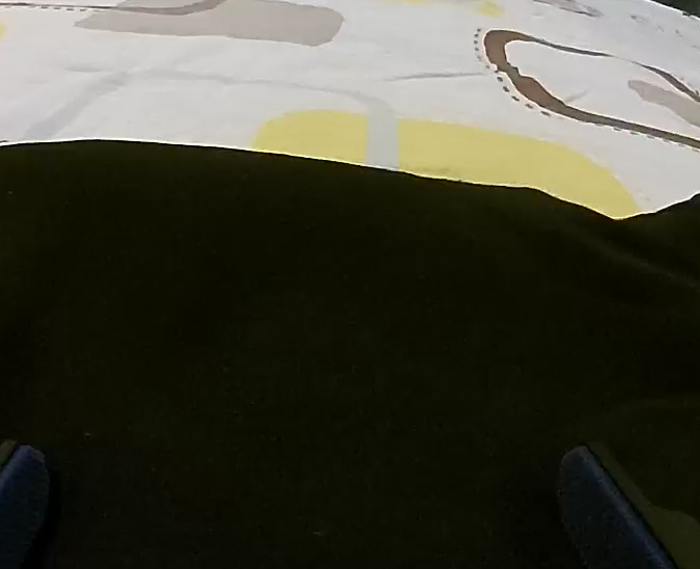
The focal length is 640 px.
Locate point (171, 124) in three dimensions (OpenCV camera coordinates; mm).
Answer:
(-84, -76, 285)

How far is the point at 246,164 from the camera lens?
16.9cm

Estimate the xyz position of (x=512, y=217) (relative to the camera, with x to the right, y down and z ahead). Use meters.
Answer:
(0.048, -0.019, 0.181)

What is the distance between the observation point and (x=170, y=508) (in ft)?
0.337

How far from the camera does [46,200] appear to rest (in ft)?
0.478

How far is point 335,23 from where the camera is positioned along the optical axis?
0.506 meters

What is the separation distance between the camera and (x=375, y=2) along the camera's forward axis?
619 mm

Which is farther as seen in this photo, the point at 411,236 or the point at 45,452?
the point at 411,236

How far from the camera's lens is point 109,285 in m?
0.135

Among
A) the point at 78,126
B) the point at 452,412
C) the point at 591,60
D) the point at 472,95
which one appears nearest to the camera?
the point at 452,412

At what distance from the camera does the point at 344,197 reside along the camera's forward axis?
16.8 cm

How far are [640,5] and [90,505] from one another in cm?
155.0

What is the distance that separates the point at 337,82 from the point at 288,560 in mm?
317

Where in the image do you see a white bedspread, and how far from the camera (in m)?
(195, 64), 0.363 m

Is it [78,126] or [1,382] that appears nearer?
[1,382]

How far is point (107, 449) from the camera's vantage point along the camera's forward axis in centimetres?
10.9

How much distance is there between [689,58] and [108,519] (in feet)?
3.003

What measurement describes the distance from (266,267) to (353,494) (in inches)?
2.34
